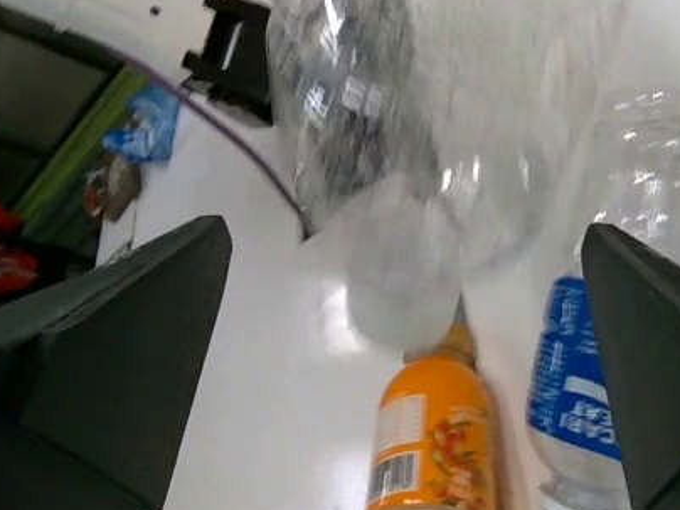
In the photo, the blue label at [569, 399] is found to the right of the gripper.
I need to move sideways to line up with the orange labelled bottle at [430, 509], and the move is 0.005 meters right.
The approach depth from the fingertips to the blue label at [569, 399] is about 0.017 meters.
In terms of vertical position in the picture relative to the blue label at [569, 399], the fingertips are further up.
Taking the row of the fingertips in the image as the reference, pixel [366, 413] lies below it.
